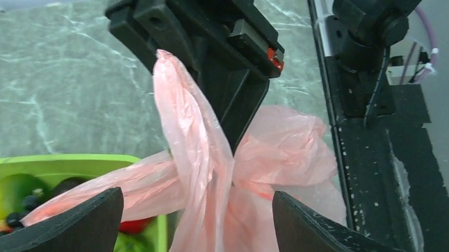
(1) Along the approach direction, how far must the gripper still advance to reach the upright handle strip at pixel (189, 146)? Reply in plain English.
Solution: 29 mm more.
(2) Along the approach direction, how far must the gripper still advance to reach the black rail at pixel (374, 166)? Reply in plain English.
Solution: 170 mm more.
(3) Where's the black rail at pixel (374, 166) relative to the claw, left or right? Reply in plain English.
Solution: Right, judging by the image.
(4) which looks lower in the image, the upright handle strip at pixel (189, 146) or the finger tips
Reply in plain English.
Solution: The finger tips are lower in the image.
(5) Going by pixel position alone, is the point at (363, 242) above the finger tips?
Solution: No.
